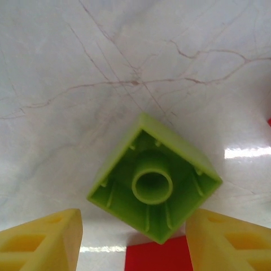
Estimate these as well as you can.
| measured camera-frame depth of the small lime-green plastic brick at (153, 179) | 9 cm. |
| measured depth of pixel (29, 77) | 8 cm. |
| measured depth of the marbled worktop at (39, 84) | 8 cm. |
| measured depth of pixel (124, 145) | 7 cm. |
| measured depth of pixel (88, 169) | 10 cm. |
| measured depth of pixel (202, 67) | 8 cm. |
